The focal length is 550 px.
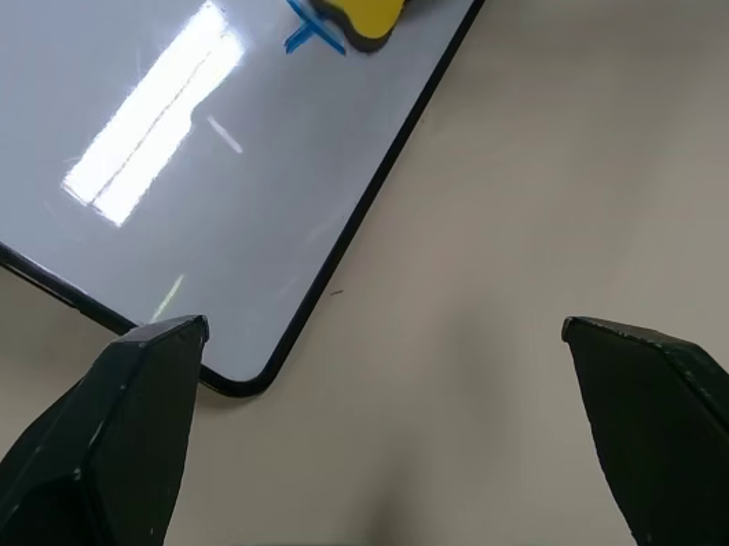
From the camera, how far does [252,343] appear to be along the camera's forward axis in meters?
0.150

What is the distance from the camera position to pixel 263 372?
0.150m

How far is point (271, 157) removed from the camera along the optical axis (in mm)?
162

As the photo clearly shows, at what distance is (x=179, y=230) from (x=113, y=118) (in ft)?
0.112

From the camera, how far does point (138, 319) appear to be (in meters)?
0.137

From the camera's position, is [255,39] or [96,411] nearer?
[96,411]

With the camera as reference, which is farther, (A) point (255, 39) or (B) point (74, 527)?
(A) point (255, 39)

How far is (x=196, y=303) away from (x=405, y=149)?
0.107m

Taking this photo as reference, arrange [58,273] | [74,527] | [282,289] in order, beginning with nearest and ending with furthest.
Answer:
[74,527], [58,273], [282,289]

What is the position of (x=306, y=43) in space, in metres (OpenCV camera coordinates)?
(-0.019, -0.074, 0.174)

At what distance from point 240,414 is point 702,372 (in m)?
0.131

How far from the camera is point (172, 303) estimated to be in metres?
0.142

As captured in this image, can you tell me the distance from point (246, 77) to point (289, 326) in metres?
0.076

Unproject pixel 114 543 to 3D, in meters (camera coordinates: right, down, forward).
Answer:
(-0.030, 0.032, 0.061)

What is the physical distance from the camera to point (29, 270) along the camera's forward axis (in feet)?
0.418

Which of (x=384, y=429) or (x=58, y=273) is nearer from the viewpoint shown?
(x=58, y=273)

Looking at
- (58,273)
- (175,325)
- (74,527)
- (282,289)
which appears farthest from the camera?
(282,289)

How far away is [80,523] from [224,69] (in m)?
0.135

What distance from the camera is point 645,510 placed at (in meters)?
0.078

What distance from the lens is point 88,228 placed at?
0.135m

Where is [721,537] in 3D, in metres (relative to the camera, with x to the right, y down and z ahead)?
(0.043, 0.032, 0.065)

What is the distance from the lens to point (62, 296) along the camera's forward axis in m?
0.131

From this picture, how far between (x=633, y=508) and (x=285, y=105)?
0.139m
